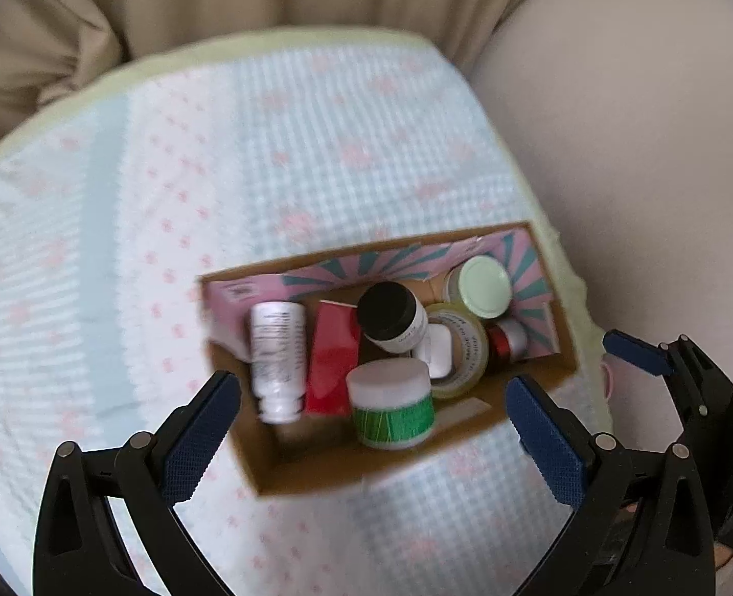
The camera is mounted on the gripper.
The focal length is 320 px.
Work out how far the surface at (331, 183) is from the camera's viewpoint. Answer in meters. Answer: About 0.348 m from the camera.
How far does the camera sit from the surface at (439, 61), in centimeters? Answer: 40.9 cm or so.
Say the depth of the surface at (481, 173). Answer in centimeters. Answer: Depth: 39.5 cm.
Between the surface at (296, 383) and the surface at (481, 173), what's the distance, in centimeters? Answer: Close to 36.0 cm.
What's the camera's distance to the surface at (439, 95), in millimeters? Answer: I'd estimate 390 mm.
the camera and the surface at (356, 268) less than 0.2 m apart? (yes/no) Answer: no
